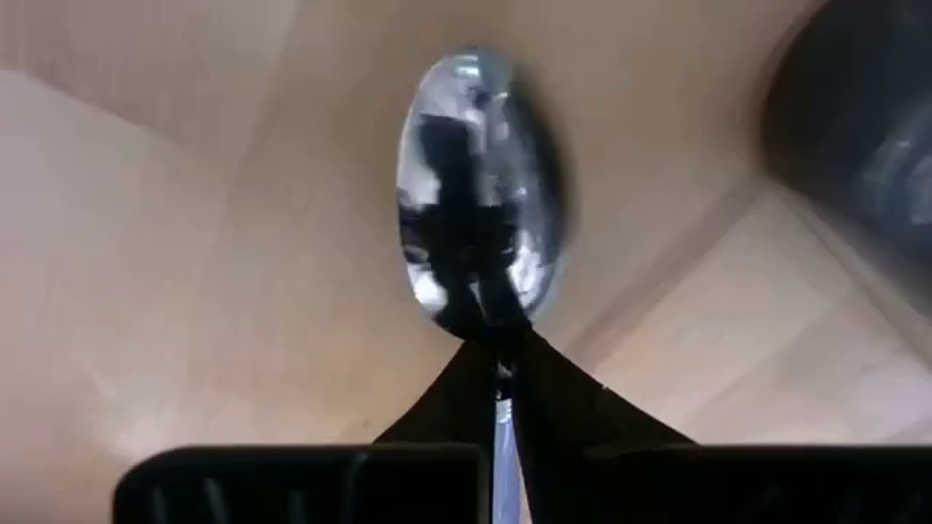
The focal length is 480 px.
Okay, and how long is the silver spoon in centimeters? Use a full sentence.

The object referred to as the silver spoon is roughly 5.3 centimeters long.

Would the silver spoon make it through a 6 centimeters-wide passage? Answer yes or no.

yes

what is distance of the silver spoon to the camera
(in centimeters) Use a full sentence.

The estimated depth of the silver spoon from the camera is 8.5 centimeters.

